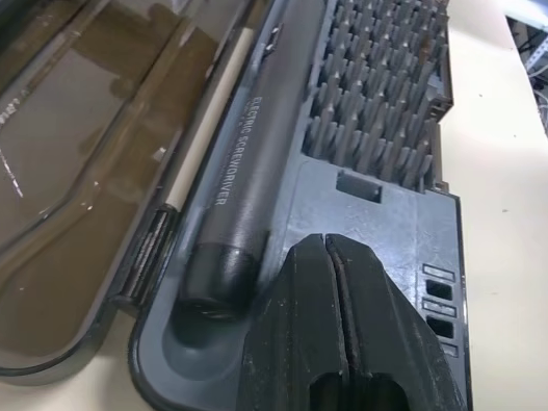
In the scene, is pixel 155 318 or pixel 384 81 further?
pixel 384 81

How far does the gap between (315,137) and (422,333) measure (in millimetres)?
84

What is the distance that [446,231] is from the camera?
0.410 feet

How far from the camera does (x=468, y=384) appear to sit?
0.317 feet

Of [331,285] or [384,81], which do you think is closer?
[331,285]

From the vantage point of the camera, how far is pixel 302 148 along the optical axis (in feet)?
0.429

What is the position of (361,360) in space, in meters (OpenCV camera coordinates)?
(0.012, 0.022, 0.056)

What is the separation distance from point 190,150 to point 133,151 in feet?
0.054

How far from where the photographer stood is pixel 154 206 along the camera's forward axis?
0.111 m

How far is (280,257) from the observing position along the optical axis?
10.4 centimetres

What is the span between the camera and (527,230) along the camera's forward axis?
0.149 meters

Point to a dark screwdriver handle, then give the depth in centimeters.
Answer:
[260,163], 11.6 centimeters

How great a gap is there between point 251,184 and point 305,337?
5.8 cm

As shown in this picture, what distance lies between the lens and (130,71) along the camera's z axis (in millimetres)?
140

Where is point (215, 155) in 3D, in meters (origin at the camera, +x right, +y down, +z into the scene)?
(-0.017, -0.015, 0.123)

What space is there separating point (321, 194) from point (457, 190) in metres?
0.060

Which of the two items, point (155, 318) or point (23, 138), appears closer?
point (155, 318)

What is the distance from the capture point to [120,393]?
3.45 inches
